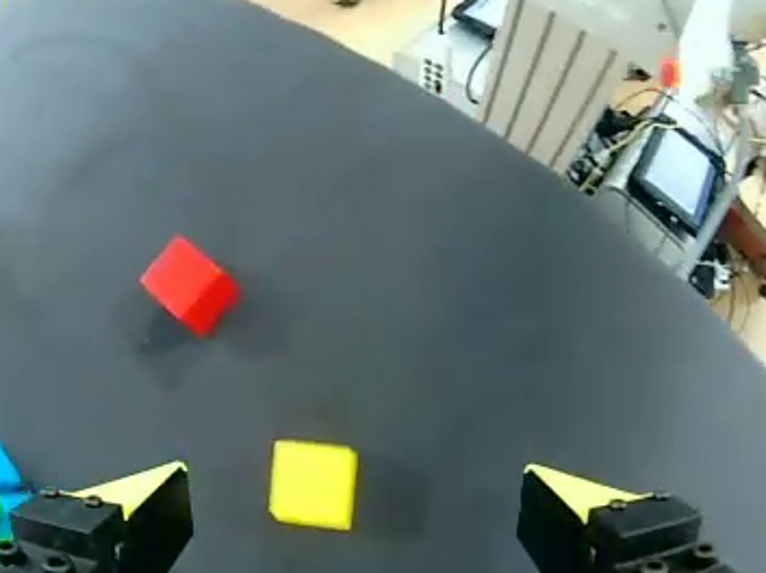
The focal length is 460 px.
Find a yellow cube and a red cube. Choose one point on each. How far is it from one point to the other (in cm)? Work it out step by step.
Yellow cube: pixel (315, 474), depth ≈ 17.2 cm
Red cube: pixel (189, 285), depth ≈ 19.7 cm
Gap across the image ≈ 9.6 cm
Depth gap = 19.7 - 17.2 = 2.5 cm
Total distance = sqrt(gap across the image^2 + depth gap^2) = sqrt(9.6^2 + 2.5^2) = 9.9 cm
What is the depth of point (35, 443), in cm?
20.7
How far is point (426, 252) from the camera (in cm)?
22.9
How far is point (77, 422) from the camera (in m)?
0.21
